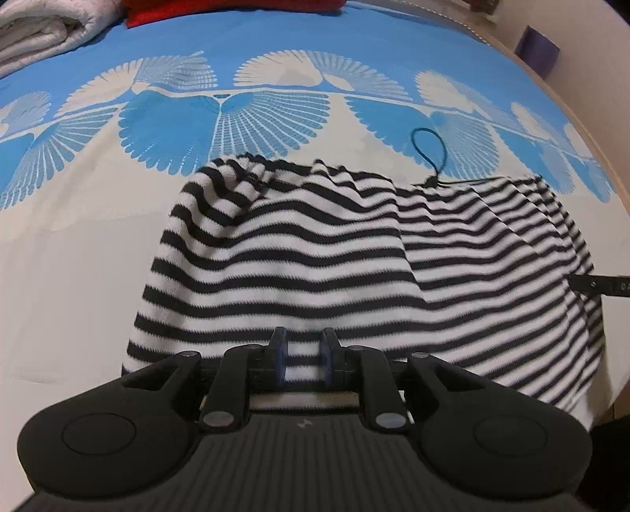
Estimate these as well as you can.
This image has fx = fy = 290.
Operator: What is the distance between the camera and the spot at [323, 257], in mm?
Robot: 176 millimetres
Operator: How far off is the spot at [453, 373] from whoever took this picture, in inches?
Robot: 3.2 inches
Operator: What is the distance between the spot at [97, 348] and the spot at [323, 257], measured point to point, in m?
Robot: 0.181 metres
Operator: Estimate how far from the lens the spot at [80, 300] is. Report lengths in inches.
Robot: 7.3 inches
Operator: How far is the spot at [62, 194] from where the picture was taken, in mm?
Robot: 220 millimetres
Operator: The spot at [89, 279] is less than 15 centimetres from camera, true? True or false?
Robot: false
